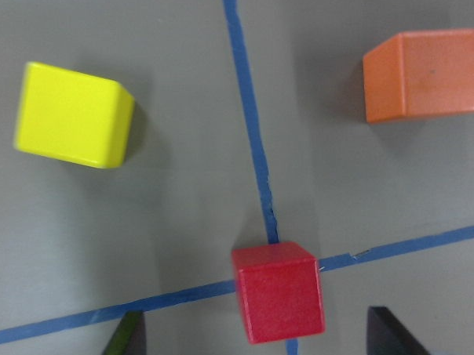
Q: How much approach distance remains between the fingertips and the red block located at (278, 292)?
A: 67 mm
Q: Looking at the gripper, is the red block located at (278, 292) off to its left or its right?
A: right
